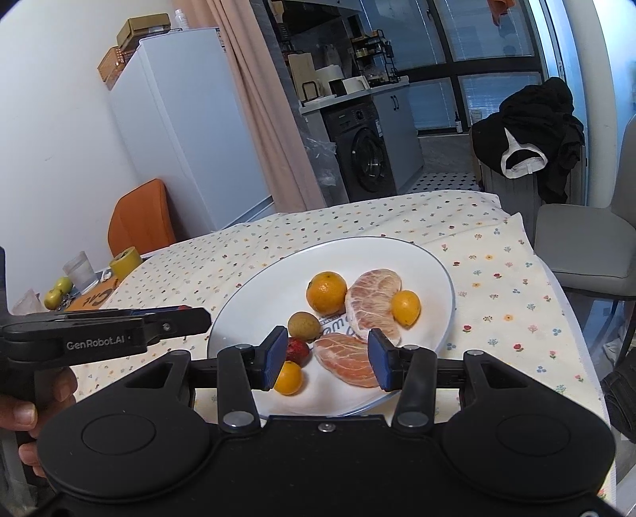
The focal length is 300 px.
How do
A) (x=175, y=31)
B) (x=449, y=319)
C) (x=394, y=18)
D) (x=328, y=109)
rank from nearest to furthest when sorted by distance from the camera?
(x=449, y=319) < (x=175, y=31) < (x=328, y=109) < (x=394, y=18)

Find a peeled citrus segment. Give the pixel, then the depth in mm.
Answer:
(348, 360), 193 mm

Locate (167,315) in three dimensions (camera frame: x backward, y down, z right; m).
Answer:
(-0.166, 0.033, -0.100)

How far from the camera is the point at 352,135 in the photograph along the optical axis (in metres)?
1.68

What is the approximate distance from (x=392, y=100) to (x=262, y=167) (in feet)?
4.78

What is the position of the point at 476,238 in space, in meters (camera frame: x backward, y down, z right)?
(-0.284, -0.026, 0.157)

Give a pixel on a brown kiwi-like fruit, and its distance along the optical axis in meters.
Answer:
(304, 325), 0.239 meters

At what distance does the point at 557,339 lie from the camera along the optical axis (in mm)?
166

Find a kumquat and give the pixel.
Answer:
[406, 308]

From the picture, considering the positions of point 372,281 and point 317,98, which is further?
point 317,98

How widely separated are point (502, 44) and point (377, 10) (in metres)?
1.20

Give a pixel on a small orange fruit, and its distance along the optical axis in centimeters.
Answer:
(288, 378), 19.8 centimeters

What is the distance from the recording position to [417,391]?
0.226ft

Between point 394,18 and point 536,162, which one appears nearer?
point 536,162

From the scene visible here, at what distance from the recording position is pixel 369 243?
29.7cm

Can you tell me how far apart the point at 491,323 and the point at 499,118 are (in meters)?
0.98

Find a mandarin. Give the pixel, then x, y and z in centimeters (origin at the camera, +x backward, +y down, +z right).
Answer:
(327, 292), at (-25.4, 2.5, 0.0)

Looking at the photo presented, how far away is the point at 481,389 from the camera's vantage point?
0.212 ft

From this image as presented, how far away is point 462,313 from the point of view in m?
0.23

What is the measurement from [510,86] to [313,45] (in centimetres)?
171.1

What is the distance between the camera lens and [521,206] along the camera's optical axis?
927mm

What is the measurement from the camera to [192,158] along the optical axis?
0.97m
